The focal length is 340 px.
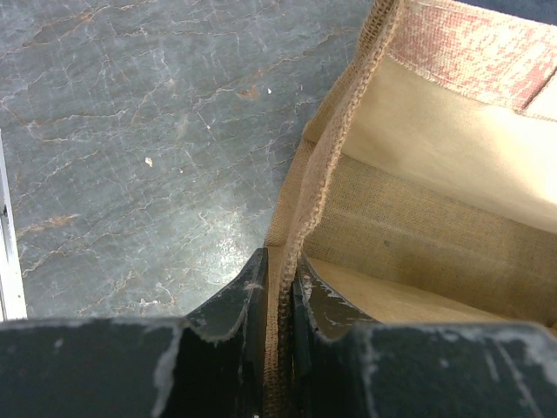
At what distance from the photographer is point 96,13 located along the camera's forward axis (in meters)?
0.34

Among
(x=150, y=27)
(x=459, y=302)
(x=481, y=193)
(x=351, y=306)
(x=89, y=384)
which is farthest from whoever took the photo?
(x=459, y=302)

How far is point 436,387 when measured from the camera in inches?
1.17

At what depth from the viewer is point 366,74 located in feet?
0.37

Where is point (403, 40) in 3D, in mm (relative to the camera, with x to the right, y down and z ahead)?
(42, -59, 119)

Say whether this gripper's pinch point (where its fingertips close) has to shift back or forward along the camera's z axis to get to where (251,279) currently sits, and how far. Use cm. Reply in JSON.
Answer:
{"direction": "back", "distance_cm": 4.3}

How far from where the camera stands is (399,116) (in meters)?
0.17

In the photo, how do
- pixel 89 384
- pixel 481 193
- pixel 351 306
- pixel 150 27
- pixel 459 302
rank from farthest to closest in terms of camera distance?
pixel 459 302 > pixel 150 27 > pixel 481 193 > pixel 351 306 > pixel 89 384

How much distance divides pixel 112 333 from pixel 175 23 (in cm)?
38.0

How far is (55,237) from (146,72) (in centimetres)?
19.7

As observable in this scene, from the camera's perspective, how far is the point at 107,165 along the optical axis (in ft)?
1.15

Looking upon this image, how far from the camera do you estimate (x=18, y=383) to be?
30 millimetres

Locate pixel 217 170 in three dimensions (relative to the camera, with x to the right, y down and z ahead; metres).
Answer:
(-0.069, -0.039, 0.353)

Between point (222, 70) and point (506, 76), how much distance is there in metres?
0.28

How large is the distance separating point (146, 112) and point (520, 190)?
331 mm

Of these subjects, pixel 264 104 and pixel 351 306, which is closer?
pixel 351 306

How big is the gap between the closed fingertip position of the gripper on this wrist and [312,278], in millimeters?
45

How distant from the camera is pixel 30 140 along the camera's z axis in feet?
1.14

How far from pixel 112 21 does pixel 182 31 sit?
0.07 m

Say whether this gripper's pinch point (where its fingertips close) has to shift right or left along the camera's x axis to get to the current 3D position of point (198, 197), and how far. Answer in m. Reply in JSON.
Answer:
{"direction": "left", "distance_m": 0.086}

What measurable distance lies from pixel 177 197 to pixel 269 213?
0.10m

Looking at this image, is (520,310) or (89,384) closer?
(89,384)

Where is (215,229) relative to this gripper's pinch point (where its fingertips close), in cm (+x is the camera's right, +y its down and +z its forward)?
(-6.9, 0.3, 20.8)

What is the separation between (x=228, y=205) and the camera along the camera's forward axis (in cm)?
35.6

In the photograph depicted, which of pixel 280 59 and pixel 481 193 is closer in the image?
pixel 481 193

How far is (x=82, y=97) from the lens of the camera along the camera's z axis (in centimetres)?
34.5

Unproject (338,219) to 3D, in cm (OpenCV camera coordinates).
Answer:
(5.8, 1.2, 36.1)
